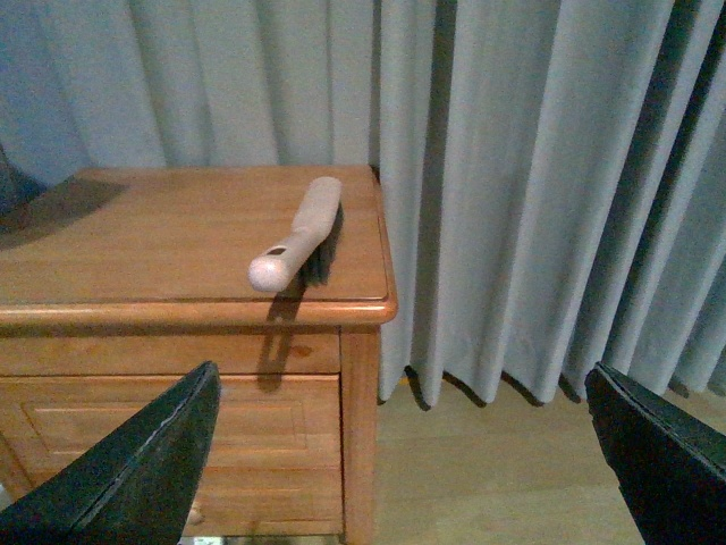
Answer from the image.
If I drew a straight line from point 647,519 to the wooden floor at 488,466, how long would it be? Estimated: 81.0 cm.
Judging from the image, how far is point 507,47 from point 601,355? Close to 64.3 cm.
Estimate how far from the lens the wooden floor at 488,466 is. Approximately 81.6 cm.
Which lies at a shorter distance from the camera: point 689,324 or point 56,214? Point 56,214, I think.
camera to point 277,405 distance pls 48.4 cm or so.
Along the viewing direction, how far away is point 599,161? Roughly 72.1 cm.
